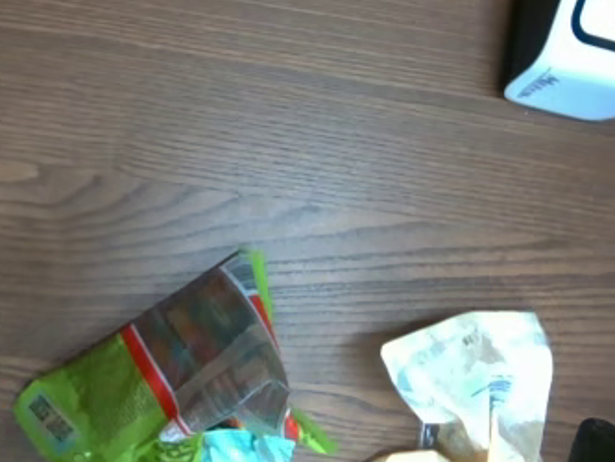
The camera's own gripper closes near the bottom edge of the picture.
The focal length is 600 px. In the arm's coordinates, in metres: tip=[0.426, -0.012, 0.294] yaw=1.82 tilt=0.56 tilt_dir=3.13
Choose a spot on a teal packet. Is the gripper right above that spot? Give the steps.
Teal packet: at (244, 457)
Going straight down, the gripper lands at: (166, 334)
Error right in the picture ≈ 0.045 m
Error up in the picture ≈ -0.068 m
Picture right, in the arm's axes = (cos(yaw), sin(yaw)) = (cos(1.82), sin(1.82)) = (-0.247, 0.969)
Picture up, in the arm's axes = (-sin(yaw), cos(yaw)) = (-0.969, -0.247)
Move = error right × picture right + error up × picture up = 0.045 × (-0.247, 0.969) + (-0.068) × (-0.969, -0.247) = (0.055, 0.060) m
Goal = tip + move = (0.426, -0.012) + (0.055, 0.060) = (0.481, 0.048) m
Distance to move = √(0.055² + 0.060²) = 0.081 m
Lined up (within 0.02 m)? 0.081 ≥ 0.02, so no
